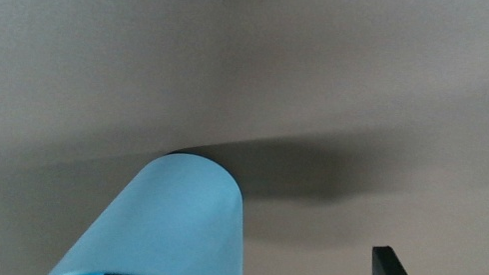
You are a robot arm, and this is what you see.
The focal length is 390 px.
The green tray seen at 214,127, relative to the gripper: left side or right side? I can't spot any green tray.
